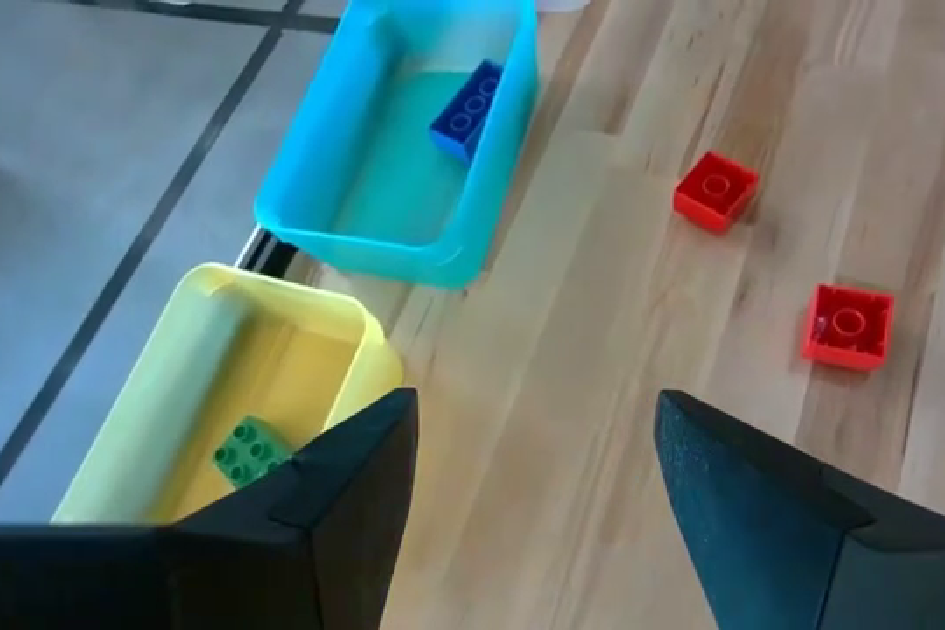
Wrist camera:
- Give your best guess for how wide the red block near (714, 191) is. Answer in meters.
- 0.034 m, roughly.
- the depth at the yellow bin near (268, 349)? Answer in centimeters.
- I'd estimate 35.6 cm.
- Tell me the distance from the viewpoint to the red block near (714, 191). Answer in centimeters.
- The depth is 30.3 cm.
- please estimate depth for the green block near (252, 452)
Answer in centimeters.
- About 31.1 cm from the camera.
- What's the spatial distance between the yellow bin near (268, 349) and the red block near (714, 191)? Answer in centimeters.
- Close to 28.0 cm.
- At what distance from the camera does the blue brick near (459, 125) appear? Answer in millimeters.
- Approximately 354 mm.
